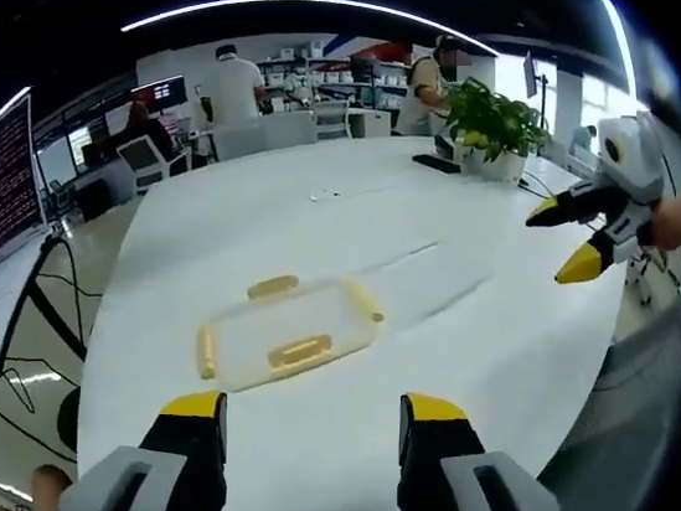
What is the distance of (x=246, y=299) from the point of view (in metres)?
0.312

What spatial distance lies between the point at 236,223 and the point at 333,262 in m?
0.232

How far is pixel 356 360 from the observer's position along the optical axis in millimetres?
243

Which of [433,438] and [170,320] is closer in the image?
[433,438]

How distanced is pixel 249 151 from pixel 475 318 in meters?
1.059

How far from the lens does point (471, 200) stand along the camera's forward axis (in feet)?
1.892

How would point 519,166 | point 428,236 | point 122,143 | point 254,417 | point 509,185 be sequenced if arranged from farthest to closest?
point 122,143
point 509,185
point 519,166
point 428,236
point 254,417

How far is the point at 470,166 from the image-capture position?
796 millimetres

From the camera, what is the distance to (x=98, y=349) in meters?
0.224

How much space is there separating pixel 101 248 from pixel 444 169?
3.123 metres

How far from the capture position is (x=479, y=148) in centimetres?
68.1

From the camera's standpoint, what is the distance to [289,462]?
0.158 m

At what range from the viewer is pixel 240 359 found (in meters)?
0.240

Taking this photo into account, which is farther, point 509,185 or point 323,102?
point 323,102

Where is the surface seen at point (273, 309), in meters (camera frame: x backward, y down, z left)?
(-0.299, 0.064, 0.079)

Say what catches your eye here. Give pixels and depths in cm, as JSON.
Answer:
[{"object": "white tabletop", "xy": [295, 210], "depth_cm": 51.8}]

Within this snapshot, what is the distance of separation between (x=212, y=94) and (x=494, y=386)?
2.673 m

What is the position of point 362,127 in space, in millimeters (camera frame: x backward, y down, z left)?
(-3145, -1681, -321)
